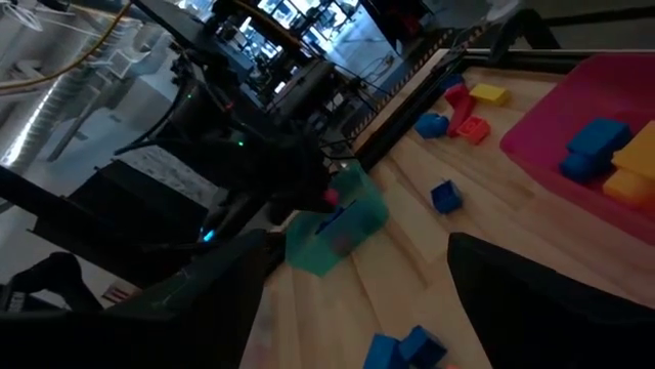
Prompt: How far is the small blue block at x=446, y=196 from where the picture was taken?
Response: 42.4 centimetres

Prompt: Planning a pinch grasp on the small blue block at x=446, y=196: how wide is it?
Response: 3.6 centimetres

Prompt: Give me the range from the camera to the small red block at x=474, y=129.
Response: 46.6 centimetres

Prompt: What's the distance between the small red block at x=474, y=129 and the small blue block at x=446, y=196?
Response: 11.5 centimetres

